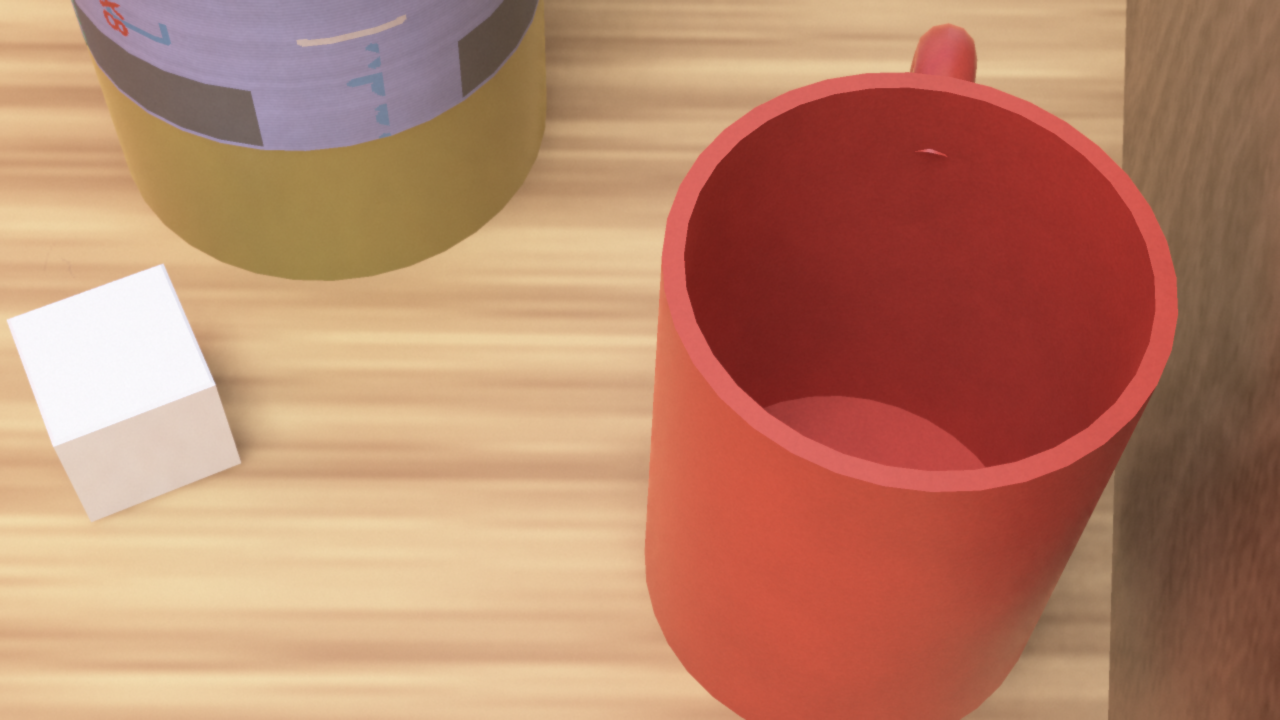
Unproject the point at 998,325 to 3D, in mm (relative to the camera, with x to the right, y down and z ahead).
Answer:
(60, -6, 298)

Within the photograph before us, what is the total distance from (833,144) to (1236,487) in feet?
0.253

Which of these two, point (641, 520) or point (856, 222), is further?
point (641, 520)

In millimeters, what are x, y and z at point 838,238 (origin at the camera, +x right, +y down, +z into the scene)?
(32, -20, 292)

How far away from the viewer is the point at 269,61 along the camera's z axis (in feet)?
0.976

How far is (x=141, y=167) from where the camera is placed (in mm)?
345

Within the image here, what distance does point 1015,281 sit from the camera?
0.940 ft

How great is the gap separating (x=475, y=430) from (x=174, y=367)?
0.057m

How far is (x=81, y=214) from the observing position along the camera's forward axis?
35.8 cm

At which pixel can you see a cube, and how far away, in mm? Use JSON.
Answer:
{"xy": [124, 392], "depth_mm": 303}

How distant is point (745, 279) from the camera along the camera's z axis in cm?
29.1

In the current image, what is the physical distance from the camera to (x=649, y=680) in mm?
307

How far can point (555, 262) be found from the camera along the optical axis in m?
0.354

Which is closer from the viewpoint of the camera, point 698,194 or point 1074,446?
point 1074,446

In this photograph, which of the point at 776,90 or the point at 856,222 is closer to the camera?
the point at 856,222

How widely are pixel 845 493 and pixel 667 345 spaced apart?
3.4 cm

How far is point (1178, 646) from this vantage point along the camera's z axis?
0.266 metres

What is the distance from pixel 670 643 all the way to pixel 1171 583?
0.085 meters
